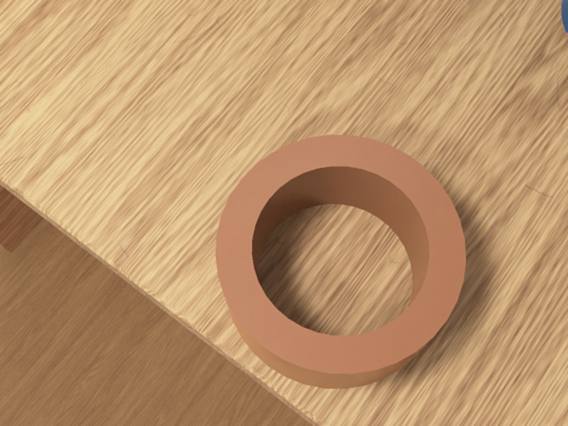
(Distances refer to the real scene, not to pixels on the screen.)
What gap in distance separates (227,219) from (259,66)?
0.116 metres

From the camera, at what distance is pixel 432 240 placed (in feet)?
1.085

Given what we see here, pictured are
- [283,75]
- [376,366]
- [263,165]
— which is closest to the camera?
[376,366]

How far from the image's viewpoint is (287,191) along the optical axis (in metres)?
0.350

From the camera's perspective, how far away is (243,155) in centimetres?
39.8

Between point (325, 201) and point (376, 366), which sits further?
point (325, 201)

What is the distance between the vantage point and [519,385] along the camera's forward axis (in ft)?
1.171

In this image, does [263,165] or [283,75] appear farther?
[283,75]

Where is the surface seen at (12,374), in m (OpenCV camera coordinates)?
(-0.446, 0.266, 1.269)

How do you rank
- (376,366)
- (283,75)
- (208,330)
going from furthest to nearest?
(283,75)
(208,330)
(376,366)

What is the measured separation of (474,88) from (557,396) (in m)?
0.162

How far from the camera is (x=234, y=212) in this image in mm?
336

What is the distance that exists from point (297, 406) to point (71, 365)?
0.998m

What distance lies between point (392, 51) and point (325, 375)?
0.618 feet

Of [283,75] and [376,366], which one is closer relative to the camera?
[376,366]

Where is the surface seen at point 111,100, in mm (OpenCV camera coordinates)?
(-92, -60, 409)

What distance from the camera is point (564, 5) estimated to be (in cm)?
41.1

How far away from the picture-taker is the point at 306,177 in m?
0.348

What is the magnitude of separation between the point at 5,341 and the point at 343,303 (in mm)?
1055

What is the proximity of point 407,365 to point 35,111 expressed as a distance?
23.1 centimetres

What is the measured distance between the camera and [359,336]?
1.039ft

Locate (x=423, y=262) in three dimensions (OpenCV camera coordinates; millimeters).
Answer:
(62, 22, 342)

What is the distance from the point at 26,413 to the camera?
1.248 metres
